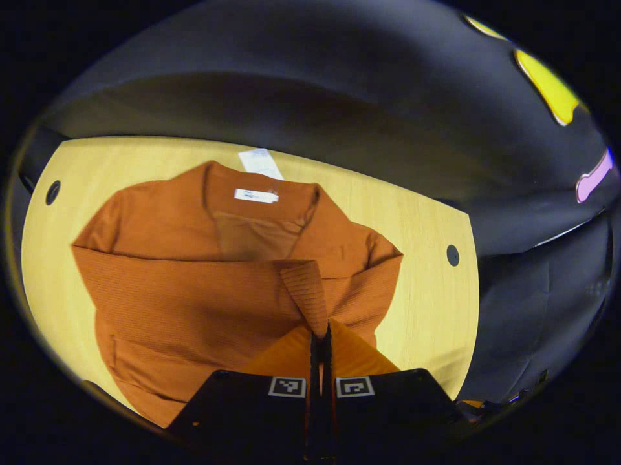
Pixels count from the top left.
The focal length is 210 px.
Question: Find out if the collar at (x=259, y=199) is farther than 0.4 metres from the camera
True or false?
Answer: False.

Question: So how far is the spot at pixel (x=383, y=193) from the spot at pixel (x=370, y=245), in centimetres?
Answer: About 12 centimetres.

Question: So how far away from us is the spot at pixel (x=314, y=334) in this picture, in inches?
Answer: About 5 inches.

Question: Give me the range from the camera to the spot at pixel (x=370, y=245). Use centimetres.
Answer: About 30 centimetres.

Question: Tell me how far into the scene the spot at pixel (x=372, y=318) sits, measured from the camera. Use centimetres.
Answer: About 26 centimetres.

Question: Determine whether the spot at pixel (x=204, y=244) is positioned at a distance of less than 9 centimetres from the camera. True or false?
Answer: False.

